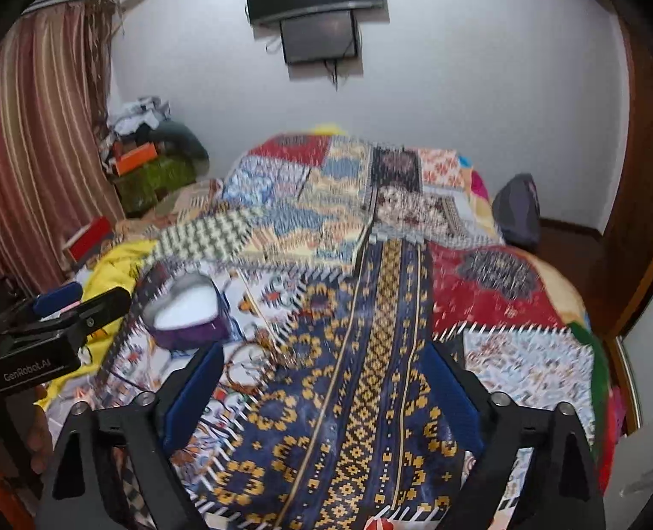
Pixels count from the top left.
1. How far from the spot at pixel <194, 80> is the spot at pixel <196, 206> (centimetres)? Reply in plain English.
distance from the spot at pixel <196, 206> to the spot at pixel <194, 80> is roughly 102.4 cm
2. I'd like the distance from the camera to the spot at pixel <186, 202>. Answer in centimetres. Reply in plain English.
The spot at pixel <186, 202> has a depth from the camera of 103.0 cm.
3. Give me the direct distance from the spot at pixel <132, 339> to the spot at pixel <186, 202>. Answer in centimetres. Reply in plain English.
Straight-line distance, the spot at pixel <132, 339> to the spot at pixel <186, 202>: 93.5 cm.
4. From this vantage point, how far off is the spot at pixel <194, 80> (centimetres)? Reply in plain English.
Seen from the camera, the spot at pixel <194, 80> lies at a depth of 124.1 cm.
